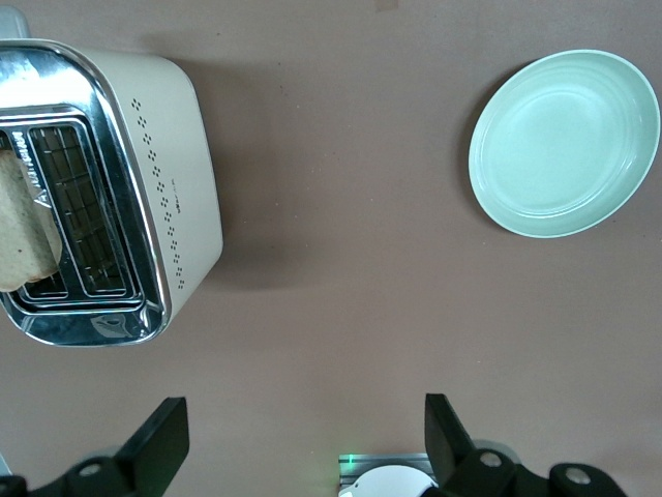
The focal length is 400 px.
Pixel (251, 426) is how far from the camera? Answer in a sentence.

The distance from the camera to pixel (251, 426) is 64.2 cm.

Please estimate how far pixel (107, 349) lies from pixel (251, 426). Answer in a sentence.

The segment joining pixel (107, 349) and pixel (251, 426) has a length of 25.1 cm.

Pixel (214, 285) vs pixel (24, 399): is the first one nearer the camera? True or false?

True.

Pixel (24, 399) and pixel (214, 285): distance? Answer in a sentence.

The vector from pixel (24, 399) to pixel (214, 285) has a length of 39.7 cm.

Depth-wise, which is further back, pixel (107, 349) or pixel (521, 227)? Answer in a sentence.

Ranking pixel (107, 349) and pixel (521, 227) by depth, the farther comes out as pixel (107, 349).

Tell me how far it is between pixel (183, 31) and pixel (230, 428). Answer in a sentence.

Measured in 3D, the distance from pixel (183, 31) to pixel (230, 428) is 56.5 cm.

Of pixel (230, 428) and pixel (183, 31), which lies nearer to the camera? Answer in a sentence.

Measured from the camera, the closer of pixel (230, 428) and pixel (183, 31) is pixel (183, 31).

